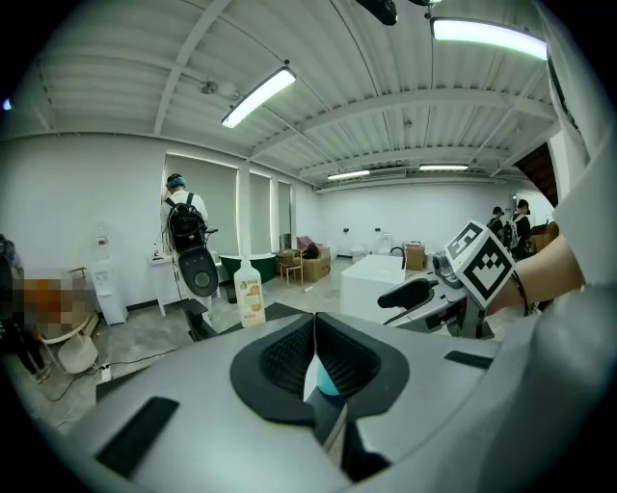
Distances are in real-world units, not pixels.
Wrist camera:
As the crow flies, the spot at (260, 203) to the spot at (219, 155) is 1.44 m.
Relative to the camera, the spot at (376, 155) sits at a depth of 2.82 m.
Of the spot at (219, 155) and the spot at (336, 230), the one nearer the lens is the spot at (219, 155).
